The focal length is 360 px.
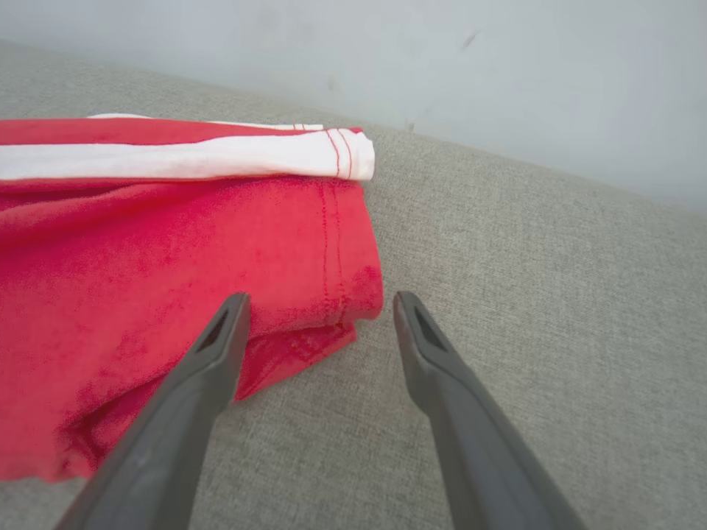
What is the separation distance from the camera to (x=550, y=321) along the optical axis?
0.147 metres

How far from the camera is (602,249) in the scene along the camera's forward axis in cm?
17.5

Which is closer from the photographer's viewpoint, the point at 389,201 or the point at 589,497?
the point at 589,497

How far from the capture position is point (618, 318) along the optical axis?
0.498ft

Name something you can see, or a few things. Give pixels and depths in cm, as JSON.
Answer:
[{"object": "folded garment", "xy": [83, 294], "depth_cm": 11.8}]

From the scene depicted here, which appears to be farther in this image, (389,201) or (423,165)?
(423,165)

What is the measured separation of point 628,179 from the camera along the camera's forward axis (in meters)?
0.328

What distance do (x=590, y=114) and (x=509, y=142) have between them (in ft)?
0.212

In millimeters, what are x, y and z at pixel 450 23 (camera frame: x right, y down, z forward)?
(74, -186, 277)

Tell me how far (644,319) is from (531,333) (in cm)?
5.4

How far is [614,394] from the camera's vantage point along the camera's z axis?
13.2 cm

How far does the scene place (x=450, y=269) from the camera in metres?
0.155

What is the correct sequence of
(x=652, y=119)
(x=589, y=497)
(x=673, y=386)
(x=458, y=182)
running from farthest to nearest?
(x=652, y=119) > (x=458, y=182) > (x=673, y=386) > (x=589, y=497)

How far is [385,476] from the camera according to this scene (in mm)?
109

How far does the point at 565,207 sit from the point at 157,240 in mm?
193

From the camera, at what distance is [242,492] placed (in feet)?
0.336

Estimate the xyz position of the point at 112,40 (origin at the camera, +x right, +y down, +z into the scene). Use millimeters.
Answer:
(-279, -260, 391)

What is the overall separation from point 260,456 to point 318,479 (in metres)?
0.019
